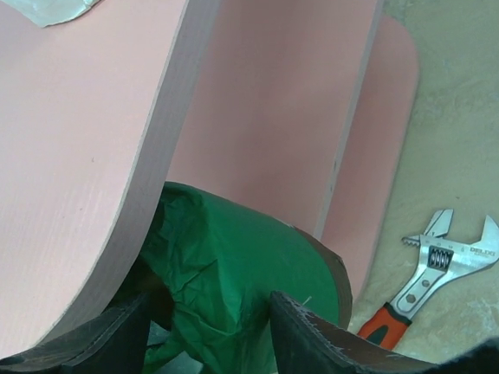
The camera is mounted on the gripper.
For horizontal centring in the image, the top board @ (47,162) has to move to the right.
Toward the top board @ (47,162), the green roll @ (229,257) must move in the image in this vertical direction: up.
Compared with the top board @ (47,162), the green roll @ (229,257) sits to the right in the photo.
